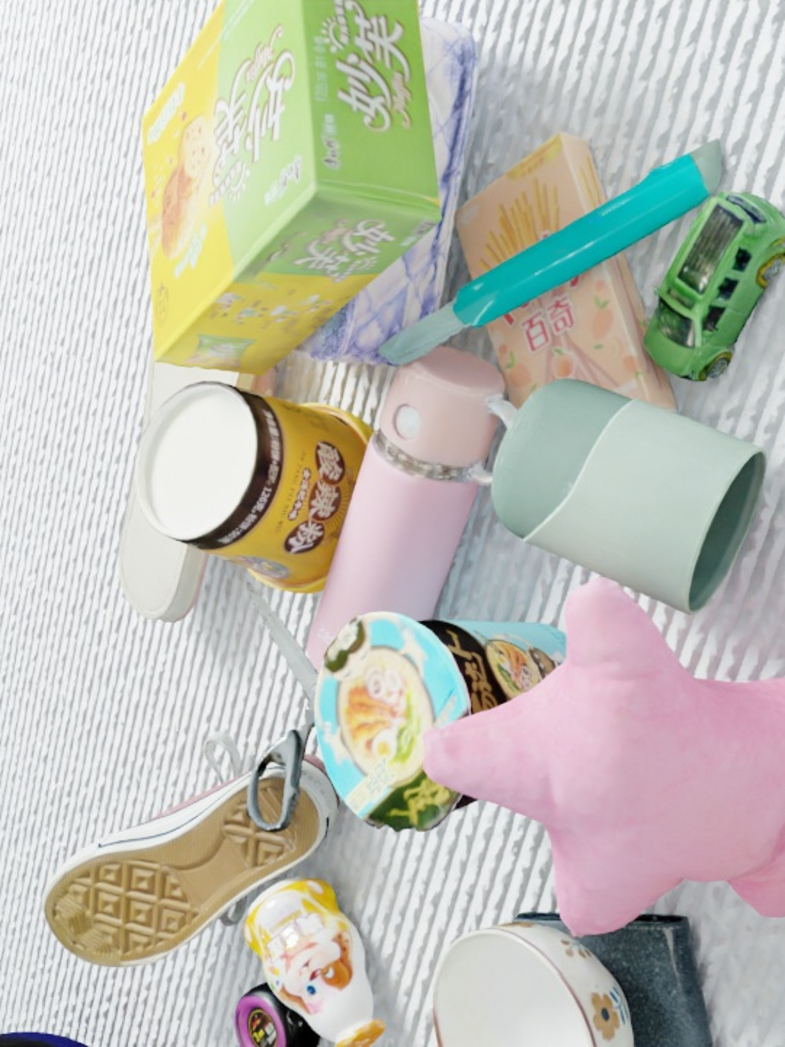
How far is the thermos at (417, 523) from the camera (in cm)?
73.7
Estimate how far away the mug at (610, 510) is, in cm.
63.0
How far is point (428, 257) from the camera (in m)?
0.717
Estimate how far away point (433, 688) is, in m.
0.632
